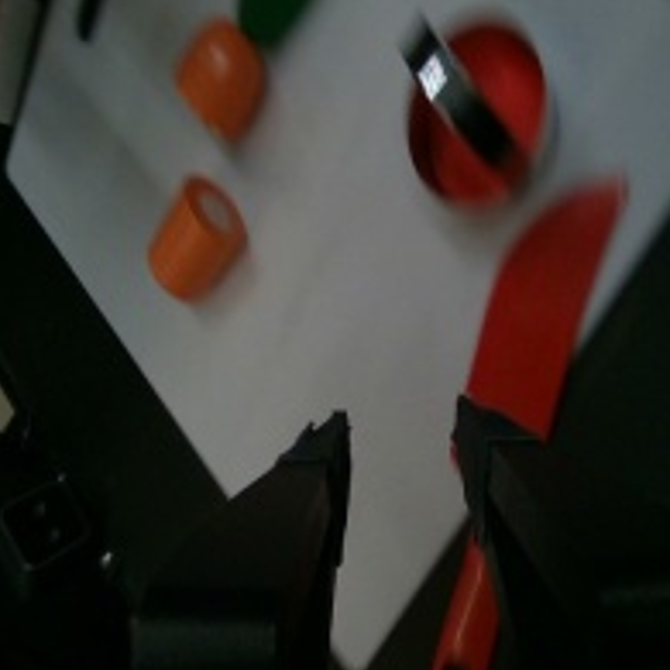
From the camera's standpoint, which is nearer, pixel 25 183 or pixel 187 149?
pixel 187 149

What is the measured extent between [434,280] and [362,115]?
71 millimetres

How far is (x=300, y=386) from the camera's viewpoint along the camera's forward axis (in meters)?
0.286

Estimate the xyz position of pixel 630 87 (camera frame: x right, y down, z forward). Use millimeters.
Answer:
(114, -72, 203)

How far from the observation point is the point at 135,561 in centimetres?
35.7

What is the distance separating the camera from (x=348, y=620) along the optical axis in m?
0.272

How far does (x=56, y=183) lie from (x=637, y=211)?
362mm

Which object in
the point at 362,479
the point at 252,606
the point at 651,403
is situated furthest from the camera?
the point at 362,479

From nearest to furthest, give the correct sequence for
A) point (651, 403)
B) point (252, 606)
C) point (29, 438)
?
point (252, 606) → point (651, 403) → point (29, 438)

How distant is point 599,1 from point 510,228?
0.073 m

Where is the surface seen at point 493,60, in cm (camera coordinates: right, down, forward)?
(6.2, -8.1, 21.1)

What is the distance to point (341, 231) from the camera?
10.66 inches

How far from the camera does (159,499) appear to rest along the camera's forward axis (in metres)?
0.344

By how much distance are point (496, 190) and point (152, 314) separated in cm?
22.0

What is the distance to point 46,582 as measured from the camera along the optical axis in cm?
34.3

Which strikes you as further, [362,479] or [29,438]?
[29,438]

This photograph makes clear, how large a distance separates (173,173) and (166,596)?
28.3 cm

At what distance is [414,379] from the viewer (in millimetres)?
252

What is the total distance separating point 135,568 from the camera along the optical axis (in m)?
0.357

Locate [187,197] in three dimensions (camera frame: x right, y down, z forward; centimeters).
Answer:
(-7.3, -5.1, 27.6)

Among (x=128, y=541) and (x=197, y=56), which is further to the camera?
(x=128, y=541)

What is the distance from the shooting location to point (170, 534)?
0.339 meters

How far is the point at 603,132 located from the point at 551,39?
36mm
